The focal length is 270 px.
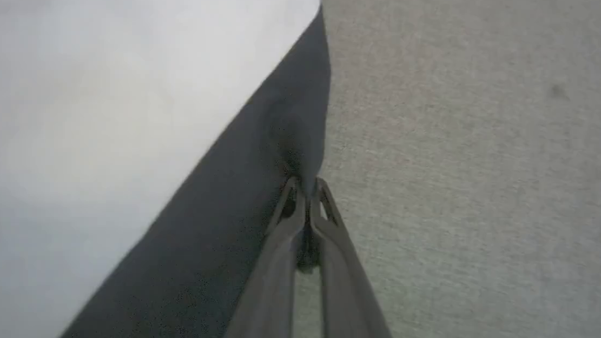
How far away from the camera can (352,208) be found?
0.11 m

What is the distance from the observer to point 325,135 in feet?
0.40

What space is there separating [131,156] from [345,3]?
0.14 metres

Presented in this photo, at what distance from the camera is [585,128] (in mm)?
136

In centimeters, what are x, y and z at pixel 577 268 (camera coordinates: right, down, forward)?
(12.3, 4.4, 11.6)

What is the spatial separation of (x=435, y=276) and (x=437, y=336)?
22 millimetres

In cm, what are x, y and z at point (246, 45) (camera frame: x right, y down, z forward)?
(-2.9, -6.7, 14.2)

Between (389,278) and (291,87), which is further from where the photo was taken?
(291,87)

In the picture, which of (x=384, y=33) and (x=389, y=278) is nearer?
(x=389, y=278)

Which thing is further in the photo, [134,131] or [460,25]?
[460,25]

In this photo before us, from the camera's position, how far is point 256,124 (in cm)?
13.2

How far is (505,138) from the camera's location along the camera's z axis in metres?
0.13

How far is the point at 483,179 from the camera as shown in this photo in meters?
0.12

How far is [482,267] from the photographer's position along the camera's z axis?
0.371ft

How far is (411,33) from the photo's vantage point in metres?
0.14

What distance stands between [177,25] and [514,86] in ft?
0.60

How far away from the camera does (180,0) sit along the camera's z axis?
0.457 ft

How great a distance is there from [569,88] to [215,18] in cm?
20.0

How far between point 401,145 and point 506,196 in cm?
5.2

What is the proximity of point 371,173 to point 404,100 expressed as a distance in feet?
0.14

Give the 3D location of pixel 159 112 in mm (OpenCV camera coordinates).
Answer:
(-69, -27, 127)
